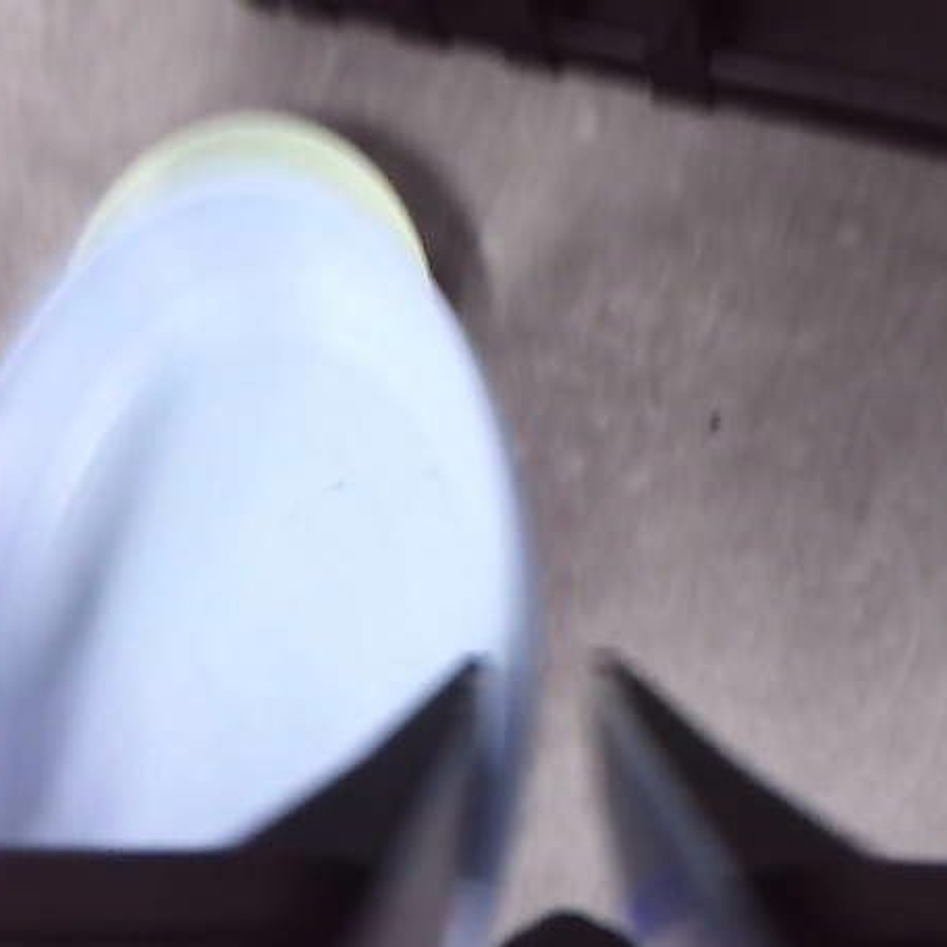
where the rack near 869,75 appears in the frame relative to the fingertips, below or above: Above
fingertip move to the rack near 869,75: Right by 4 inches, up by 4 inches, forward by 9 inches
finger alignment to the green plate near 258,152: Left by 5 inches, up by 3 inches
